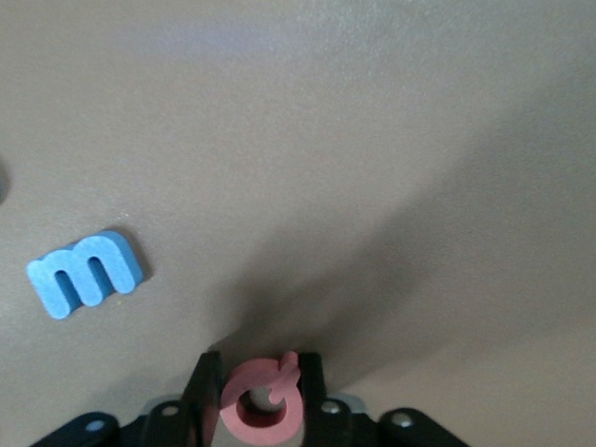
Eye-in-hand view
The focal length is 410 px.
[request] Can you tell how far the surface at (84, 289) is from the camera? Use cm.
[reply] 14.5 cm
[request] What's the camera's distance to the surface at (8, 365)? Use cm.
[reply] 15.9 cm
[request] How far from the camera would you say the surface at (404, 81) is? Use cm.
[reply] 13.6 cm
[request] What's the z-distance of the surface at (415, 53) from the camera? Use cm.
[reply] 13.4 cm
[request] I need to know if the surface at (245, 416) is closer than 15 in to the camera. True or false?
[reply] True
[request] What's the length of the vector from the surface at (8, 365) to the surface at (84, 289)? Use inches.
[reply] 2.1 in
